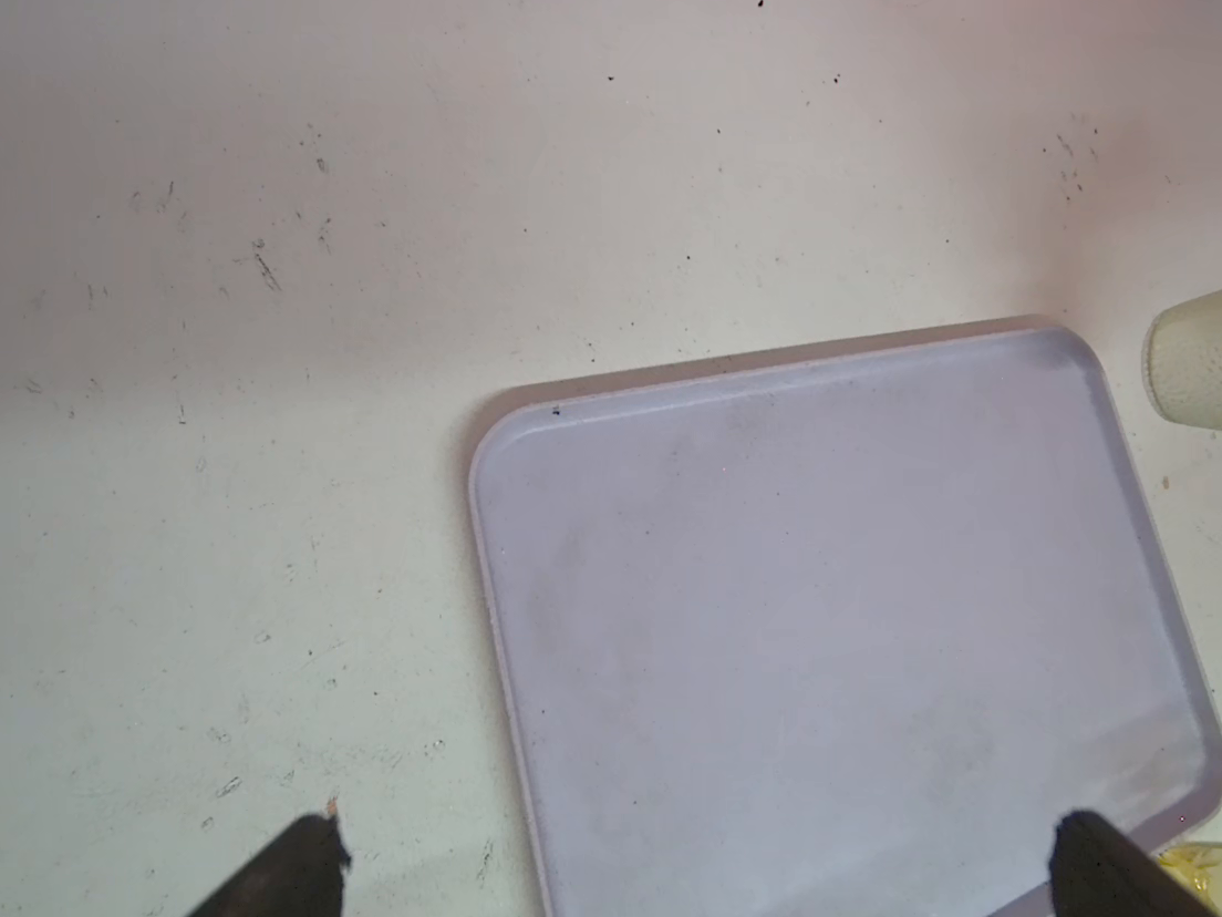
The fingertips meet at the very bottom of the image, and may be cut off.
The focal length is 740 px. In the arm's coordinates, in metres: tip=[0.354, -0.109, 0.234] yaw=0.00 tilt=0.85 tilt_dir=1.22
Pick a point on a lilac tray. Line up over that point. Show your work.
Lilac tray: pixel (841, 628)
Going straight down, the gripper lands at: (480, 756)
Offset right in the image ≈ 0.165 m
Offset up in the image ≈ 0.049 m
Image right, in the arm's axes = (cos(yaw), sin(yaw)) = (cos(0.00), sin(0.00)) = (1.000, 0.000)
Image up, in the arm's axes = (-sin(yaw), cos(yaw)) = (0.000, 1.000)
Move = offset right × image right + offset up × image up = 0.165 × (1.000, 0.000) + 0.049 × (0.000, 1.000) = (0.165, 0.049) m
New position = tip + move = (0.354, -0.109) + (0.165, 0.049) = (0.519, -0.060) m
Length of the move = √(0.165² + 0.049²) = 0.172 m
Lined up before the move (within 0.02 m)? 0.172 ≥ 0.02, so no
